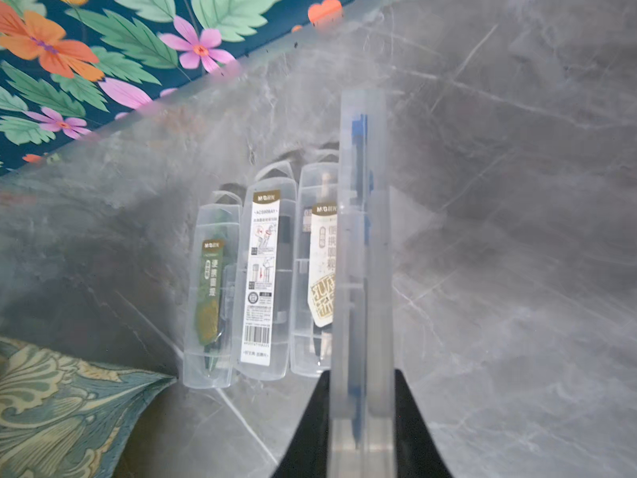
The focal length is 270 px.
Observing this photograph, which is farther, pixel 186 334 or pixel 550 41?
pixel 186 334

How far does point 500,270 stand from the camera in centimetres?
13.8

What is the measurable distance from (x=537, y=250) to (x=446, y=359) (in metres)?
0.075

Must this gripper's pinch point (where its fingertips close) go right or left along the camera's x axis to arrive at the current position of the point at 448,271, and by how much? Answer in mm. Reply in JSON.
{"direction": "right", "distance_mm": 65}

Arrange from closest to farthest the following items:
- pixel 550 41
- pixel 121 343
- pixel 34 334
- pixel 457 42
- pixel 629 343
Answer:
pixel 629 343
pixel 550 41
pixel 457 42
pixel 121 343
pixel 34 334

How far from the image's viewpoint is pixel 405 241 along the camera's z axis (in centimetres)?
16.5

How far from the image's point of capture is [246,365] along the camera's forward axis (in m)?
0.194

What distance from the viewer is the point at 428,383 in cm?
14.8

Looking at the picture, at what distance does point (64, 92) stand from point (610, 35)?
0.475m

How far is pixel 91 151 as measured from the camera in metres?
0.367

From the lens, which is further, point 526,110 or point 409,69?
point 409,69

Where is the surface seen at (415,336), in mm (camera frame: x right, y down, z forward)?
(59, 54, 155)

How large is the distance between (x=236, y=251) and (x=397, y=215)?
0.413 feet

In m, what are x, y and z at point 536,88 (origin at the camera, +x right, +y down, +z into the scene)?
(0.127, -0.082, 0.140)

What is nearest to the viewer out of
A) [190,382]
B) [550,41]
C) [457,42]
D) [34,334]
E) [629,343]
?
[629,343]

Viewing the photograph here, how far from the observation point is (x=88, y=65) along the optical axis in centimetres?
28.7

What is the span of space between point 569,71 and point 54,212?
0.543 m

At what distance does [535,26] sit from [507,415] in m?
0.209

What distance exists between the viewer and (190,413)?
0.232 meters

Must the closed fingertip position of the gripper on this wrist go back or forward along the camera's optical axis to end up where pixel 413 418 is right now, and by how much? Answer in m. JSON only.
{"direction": "back", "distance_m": 0.027}

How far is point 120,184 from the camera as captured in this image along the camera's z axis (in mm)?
327

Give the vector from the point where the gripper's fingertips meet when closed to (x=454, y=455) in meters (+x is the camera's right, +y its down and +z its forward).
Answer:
(0.061, 0.060, 0.042)

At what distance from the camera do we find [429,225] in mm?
159

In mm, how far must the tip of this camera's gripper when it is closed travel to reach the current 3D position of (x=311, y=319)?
92

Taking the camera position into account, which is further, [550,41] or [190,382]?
[190,382]

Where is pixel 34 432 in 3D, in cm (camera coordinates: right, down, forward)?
(-18.4, 11.8, 20.4)

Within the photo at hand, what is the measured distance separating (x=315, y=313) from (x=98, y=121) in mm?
370
